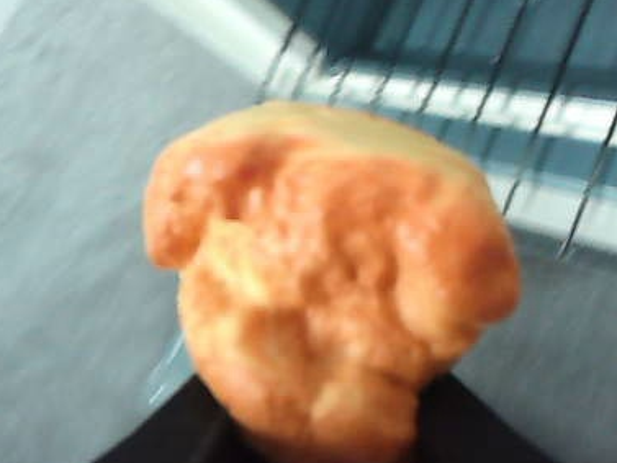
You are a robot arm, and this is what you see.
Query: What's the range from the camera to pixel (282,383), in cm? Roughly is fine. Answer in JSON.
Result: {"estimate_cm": 8}
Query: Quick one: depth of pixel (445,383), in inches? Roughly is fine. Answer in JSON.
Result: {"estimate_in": 4}
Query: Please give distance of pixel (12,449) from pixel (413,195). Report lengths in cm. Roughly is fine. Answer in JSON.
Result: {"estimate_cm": 46}
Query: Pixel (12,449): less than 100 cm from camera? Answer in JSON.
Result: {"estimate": true}
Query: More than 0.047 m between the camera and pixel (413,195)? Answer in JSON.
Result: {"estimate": true}
